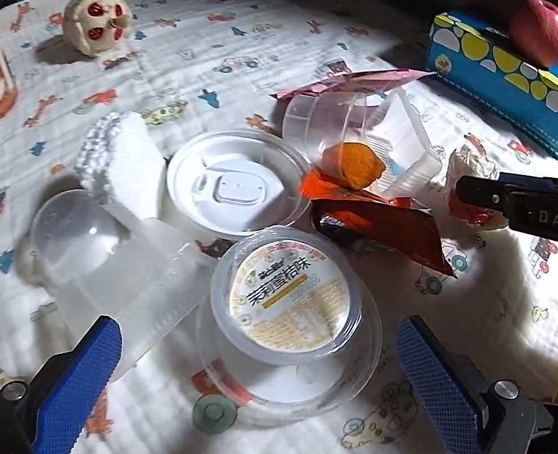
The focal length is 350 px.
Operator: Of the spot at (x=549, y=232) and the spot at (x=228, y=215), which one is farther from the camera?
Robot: I think the spot at (x=228, y=215).
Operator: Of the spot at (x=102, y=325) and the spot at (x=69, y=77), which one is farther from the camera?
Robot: I think the spot at (x=69, y=77).
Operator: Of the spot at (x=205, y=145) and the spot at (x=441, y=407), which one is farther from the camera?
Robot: I think the spot at (x=205, y=145).
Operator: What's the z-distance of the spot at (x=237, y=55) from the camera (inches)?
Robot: Its depth is about 14.1 inches.
